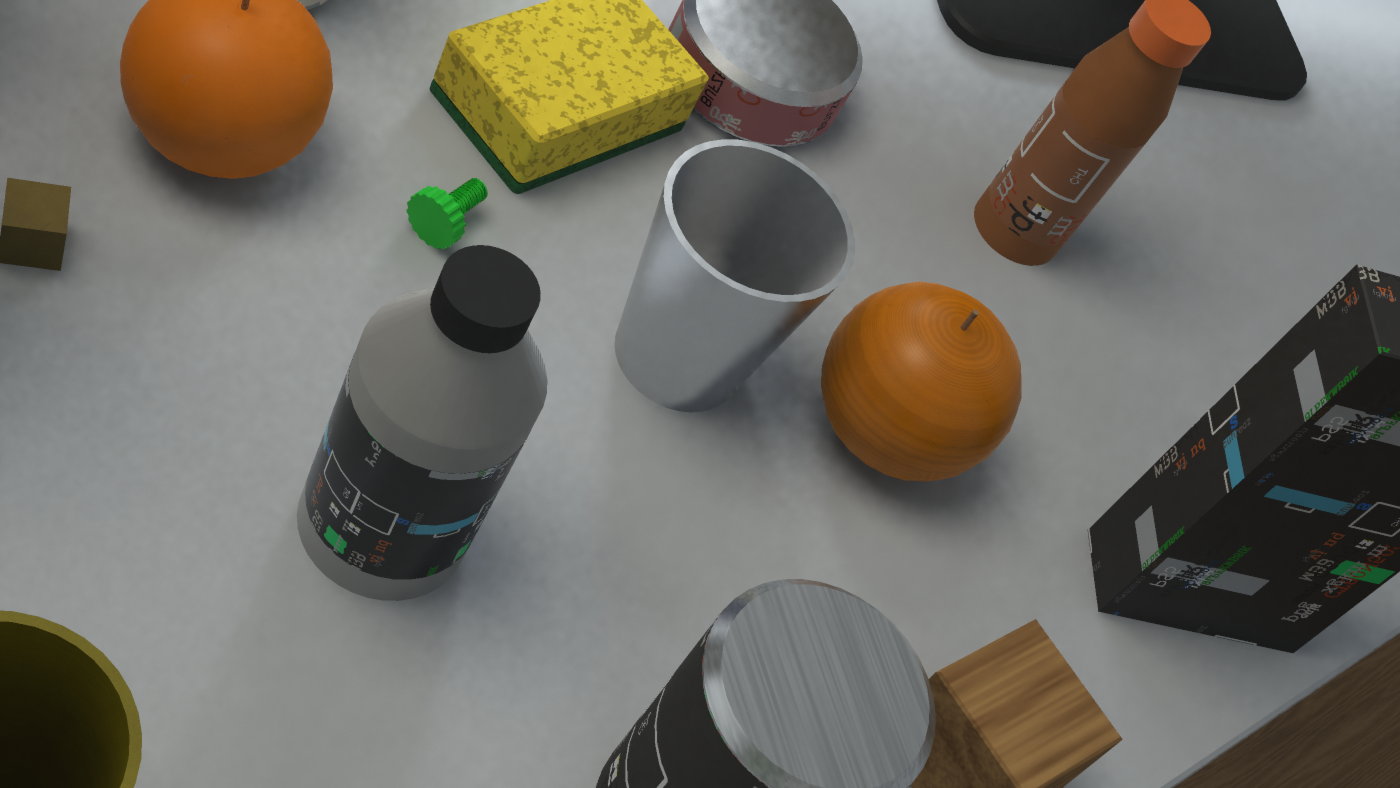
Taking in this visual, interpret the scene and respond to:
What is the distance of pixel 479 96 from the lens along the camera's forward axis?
2.484 feet

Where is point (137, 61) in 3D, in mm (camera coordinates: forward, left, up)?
(672, 199, 118)

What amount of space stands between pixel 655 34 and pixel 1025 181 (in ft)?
0.57

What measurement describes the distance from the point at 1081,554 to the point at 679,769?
0.878 feet

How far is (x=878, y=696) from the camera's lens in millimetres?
555

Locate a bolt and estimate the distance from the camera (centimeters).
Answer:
[443, 212], 71.9 centimeters

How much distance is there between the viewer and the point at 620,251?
0.77 metres

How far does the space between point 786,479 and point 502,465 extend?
17.2 centimetres

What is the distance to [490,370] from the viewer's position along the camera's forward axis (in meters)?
0.56

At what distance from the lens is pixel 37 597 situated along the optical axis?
597mm

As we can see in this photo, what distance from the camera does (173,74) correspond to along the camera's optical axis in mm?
665

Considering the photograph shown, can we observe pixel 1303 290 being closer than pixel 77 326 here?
No

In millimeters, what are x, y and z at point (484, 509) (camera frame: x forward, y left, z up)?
(617, 70, -38)

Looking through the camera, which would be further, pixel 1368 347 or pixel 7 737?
pixel 1368 347

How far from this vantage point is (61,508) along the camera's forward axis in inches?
24.30

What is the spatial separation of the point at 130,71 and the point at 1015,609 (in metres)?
0.39

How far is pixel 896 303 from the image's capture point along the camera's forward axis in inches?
28.24

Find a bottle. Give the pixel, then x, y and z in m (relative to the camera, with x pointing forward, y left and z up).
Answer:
[1090, 133], at (0.791, -0.163, 0.109)

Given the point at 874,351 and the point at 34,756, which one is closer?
the point at 34,756
